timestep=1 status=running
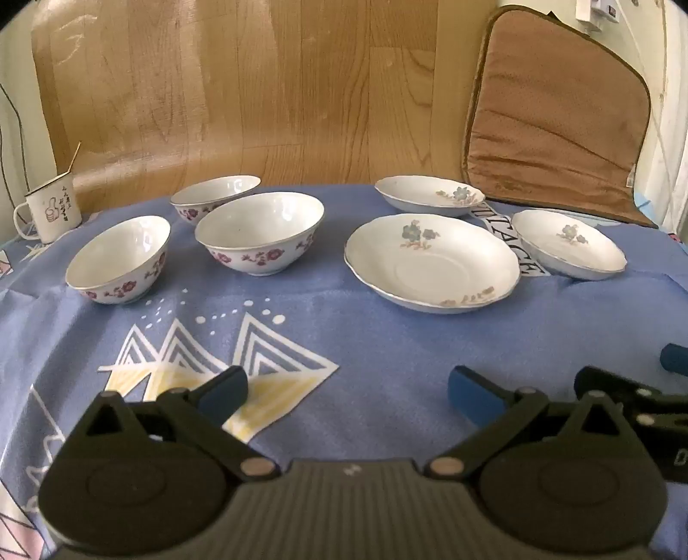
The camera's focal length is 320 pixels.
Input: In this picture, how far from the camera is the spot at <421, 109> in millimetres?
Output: Its depth is about 387 millimeters.
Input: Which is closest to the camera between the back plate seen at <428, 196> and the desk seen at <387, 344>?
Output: Should be the desk.
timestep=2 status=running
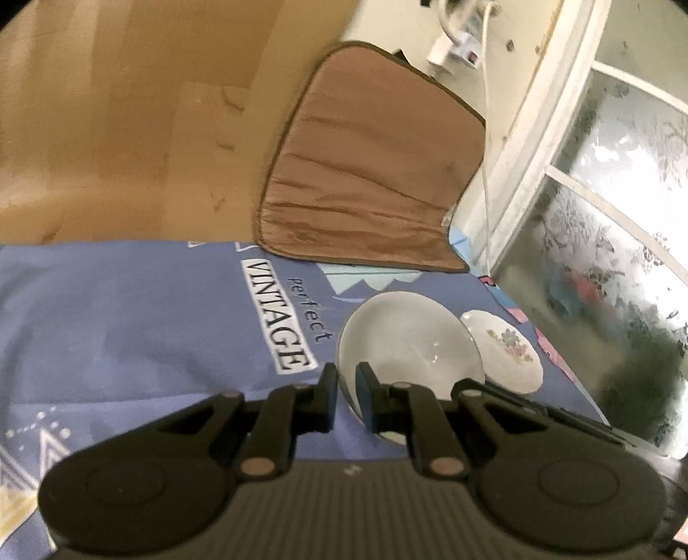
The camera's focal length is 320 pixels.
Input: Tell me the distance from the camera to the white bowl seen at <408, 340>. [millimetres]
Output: Its depth is about 178 millimeters.
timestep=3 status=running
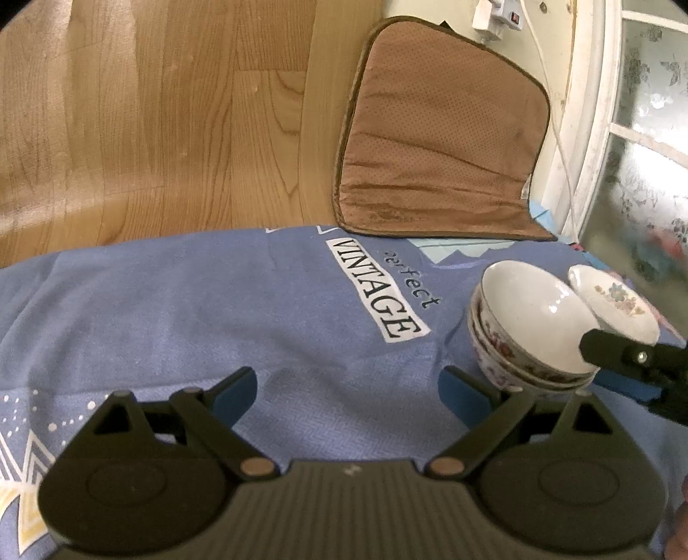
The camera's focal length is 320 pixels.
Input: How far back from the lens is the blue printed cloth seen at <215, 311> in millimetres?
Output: The camera is 217 millimeters from the blue printed cloth seen at <215, 311>.
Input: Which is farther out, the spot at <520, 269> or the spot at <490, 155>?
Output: The spot at <490, 155> is the more distant one.
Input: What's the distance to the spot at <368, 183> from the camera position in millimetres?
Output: Maybe 412 millimeters.
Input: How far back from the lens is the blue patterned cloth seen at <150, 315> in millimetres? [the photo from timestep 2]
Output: About 239 millimeters from the camera.
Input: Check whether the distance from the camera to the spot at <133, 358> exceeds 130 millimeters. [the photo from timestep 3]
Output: yes
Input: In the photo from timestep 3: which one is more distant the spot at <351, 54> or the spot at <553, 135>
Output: It's the spot at <553, 135>.
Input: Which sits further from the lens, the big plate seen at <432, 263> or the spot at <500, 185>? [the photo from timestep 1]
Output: Looks like the spot at <500, 185>.
